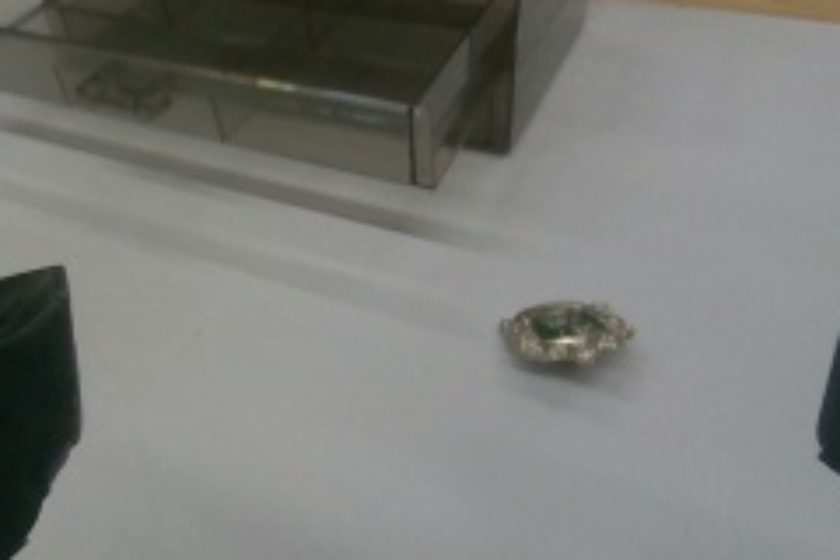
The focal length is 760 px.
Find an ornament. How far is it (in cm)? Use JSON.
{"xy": [565, 330], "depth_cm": 21.8}
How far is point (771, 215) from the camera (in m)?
0.27
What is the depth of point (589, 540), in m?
0.18
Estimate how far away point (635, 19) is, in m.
0.40
